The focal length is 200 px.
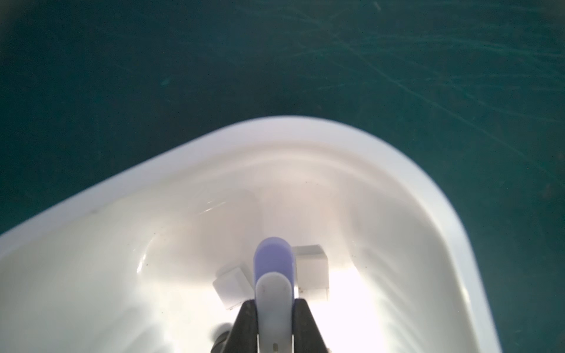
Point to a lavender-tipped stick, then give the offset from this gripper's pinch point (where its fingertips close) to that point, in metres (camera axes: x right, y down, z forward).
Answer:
[273, 256], offset (-0.003, -0.022, -0.013)

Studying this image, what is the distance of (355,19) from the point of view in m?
0.10

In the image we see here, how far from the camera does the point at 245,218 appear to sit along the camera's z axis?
116 millimetres

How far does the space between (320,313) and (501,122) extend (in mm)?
139

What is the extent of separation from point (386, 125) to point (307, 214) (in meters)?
0.06

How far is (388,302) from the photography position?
0.387 feet

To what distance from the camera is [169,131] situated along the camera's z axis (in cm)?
11.5

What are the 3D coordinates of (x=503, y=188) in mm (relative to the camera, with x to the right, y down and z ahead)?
(121, 2, 106)

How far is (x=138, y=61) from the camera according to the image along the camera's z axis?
11.0cm

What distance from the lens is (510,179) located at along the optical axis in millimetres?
106

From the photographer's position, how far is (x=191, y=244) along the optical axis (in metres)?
0.12

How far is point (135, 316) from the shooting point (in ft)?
0.40

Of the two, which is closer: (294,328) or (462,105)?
(294,328)

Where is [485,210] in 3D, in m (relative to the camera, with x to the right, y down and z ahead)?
(0.114, 0.013, 0.109)

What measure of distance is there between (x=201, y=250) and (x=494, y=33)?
18.8 centimetres

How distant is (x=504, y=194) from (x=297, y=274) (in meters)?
0.12

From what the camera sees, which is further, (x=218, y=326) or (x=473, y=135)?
(x=218, y=326)
